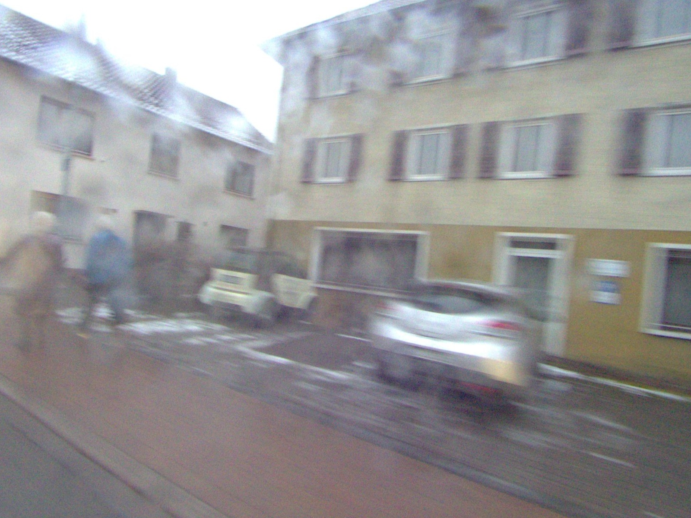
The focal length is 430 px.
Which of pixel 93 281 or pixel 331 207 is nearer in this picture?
pixel 93 281

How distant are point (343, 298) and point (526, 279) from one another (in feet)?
14.1

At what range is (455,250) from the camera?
9956mm

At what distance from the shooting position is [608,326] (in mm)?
8432

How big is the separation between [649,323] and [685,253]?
4.50 feet

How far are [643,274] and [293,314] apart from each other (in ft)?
22.7

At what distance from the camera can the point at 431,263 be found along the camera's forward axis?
33.5ft

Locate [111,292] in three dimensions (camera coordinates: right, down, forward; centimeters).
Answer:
(-323, 44, 569)

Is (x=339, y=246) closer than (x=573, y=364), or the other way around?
(x=573, y=364)

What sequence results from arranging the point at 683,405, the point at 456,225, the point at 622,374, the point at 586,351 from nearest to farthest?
1. the point at 683,405
2. the point at 622,374
3. the point at 586,351
4. the point at 456,225

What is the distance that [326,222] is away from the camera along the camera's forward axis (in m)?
11.7

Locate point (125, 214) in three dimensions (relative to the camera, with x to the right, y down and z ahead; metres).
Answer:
(-7.64, -1.50, 14.43)

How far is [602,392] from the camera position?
6658mm

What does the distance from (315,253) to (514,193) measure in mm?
5212

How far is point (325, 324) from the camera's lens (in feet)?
32.0

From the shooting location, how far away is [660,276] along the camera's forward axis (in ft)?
26.9

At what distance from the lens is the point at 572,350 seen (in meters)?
8.69

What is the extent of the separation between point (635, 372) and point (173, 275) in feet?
31.3

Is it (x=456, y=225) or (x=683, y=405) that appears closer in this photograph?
(x=683, y=405)

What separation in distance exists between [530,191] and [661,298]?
3.04 metres

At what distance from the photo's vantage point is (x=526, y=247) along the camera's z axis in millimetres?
9564

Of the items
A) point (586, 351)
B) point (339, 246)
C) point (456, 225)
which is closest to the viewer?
point (586, 351)

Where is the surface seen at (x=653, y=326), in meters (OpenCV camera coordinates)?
(5.60, 1.20, 8.08)
